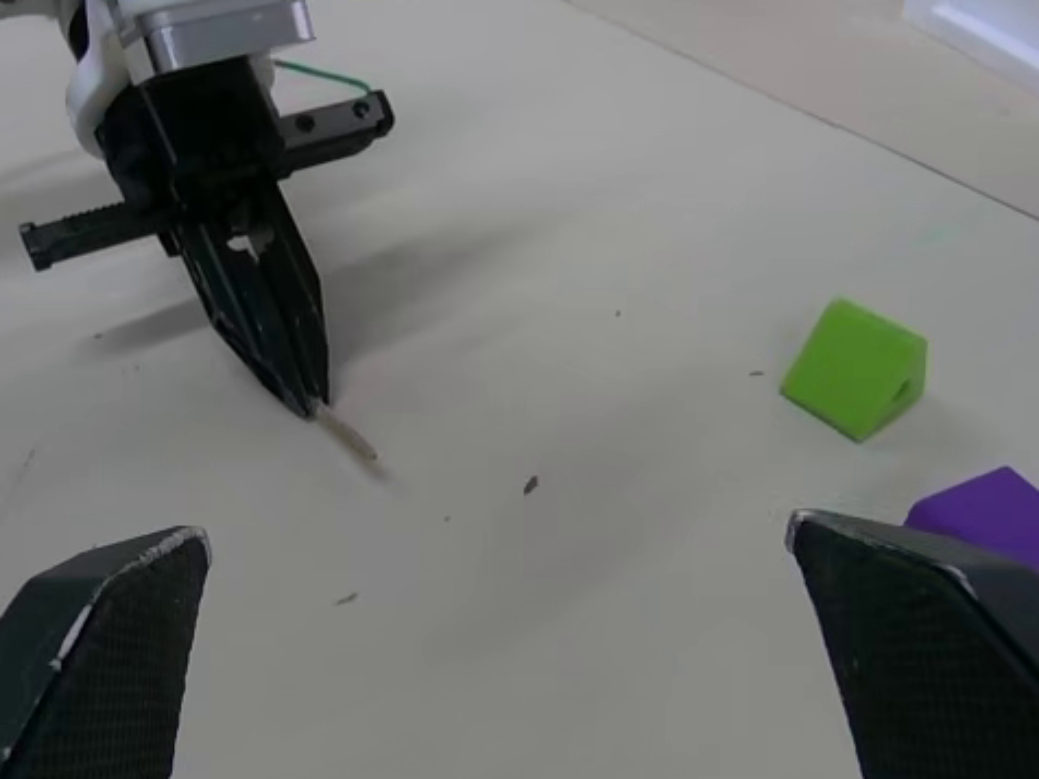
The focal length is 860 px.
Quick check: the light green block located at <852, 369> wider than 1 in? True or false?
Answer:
True.
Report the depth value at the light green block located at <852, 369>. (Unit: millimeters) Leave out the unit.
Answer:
244
